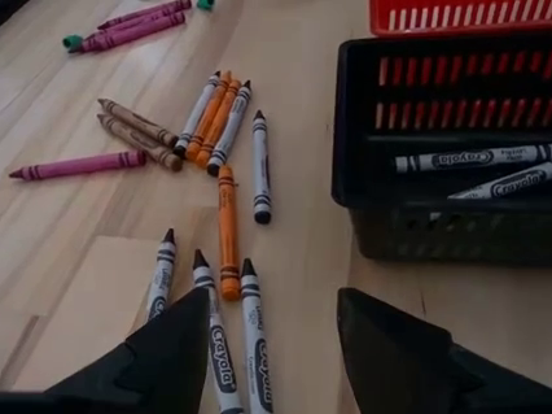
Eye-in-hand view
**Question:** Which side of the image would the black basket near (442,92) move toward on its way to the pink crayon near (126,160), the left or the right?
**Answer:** Left

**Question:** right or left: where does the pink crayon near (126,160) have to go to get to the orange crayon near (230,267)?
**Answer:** Right

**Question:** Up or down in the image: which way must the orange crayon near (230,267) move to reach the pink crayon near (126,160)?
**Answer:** Up

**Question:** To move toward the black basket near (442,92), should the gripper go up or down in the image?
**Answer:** Up

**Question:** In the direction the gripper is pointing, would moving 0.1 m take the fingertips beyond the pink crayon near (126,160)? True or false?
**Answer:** False

